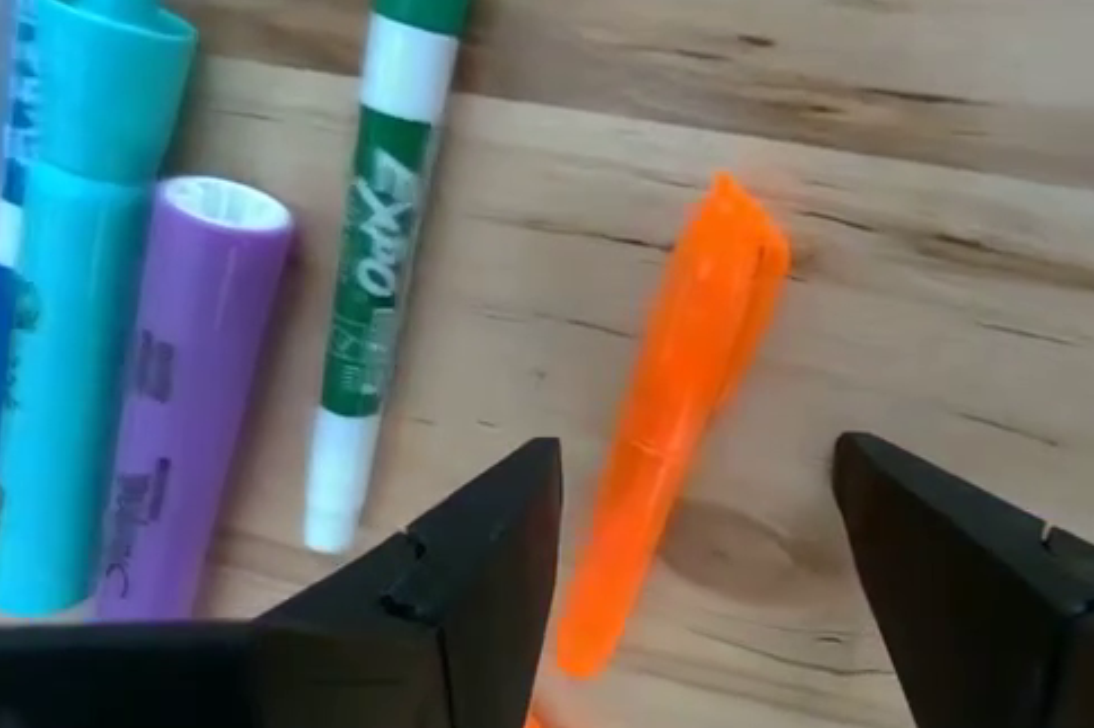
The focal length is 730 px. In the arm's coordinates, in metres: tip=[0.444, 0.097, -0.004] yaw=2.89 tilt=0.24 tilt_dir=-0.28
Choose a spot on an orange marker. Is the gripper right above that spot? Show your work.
Orange marker: at (664, 415)
Where the gripper would land: (716, 449)
Error right in the picture: about -0.007 m
Error up in the picture: about 0.007 m
Picture right, in the arm's axes = (cos(yaw), sin(yaw)) = (cos(2.89), sin(2.89)) = (-0.969, 0.249)
Picture up, in the arm's axes = (-sin(yaw), cos(yaw)) = (-0.249, -0.969)
Move = error right * picture right + error up * picture up = -0.007 * (-0.969, 0.249) + 0.007 * (-0.249, -0.969) = (0.005, -0.009) m
Goal = tip + move = (0.444, 0.097) + (0.005, -0.009) = (0.449, 0.088) m
Length of the move = sqrt(0.005^2 + (-0.009)^2) = 0.010 m
Lined up (within 0.02 m)? 0.010 < 0.02, so yes
